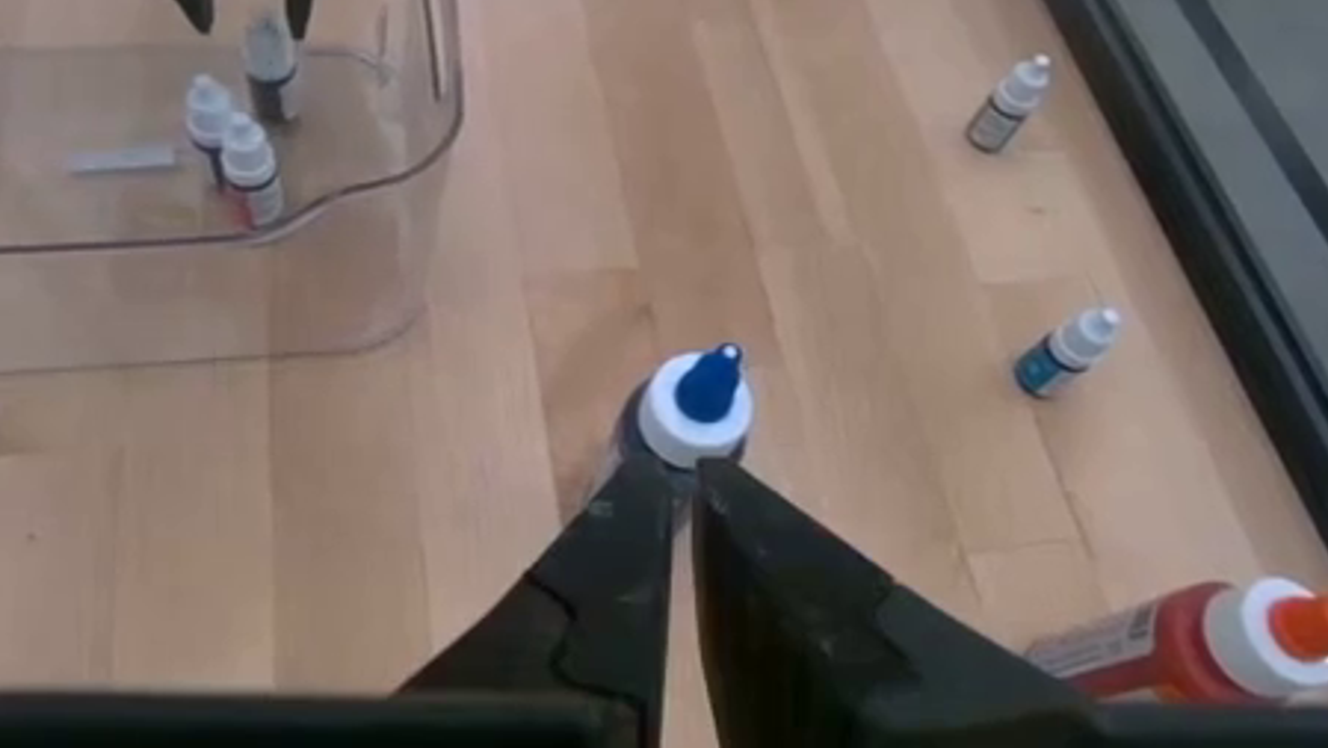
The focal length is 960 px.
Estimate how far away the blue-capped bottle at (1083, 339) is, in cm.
33.3
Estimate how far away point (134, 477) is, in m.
0.298
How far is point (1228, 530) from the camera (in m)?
0.345
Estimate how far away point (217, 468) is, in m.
0.304
